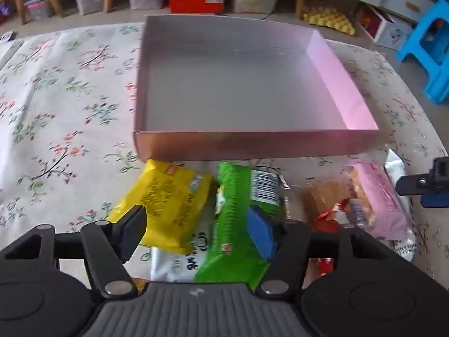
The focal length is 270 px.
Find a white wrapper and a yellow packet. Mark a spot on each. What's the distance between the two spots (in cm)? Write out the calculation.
White wrapper: pixel (173, 263), depth ≈ 18.0 cm
Yellow packet: pixel (170, 195), depth ≈ 18.7 cm
Offset in the image plane ≈ 5.0 cm
Depth offset = 18.7 - 18.0 = 0.7 cm
Total distance = √(offset in the image plane² + depth offset²) = √(5.0² + 0.7²) = 5.0 cm
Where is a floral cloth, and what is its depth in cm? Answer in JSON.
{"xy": [20, 120], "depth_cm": 25.4}
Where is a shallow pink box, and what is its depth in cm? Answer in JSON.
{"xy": [333, 78], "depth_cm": 30.9}
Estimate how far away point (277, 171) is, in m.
0.247
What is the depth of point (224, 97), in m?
0.295
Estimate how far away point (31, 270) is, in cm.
5.9
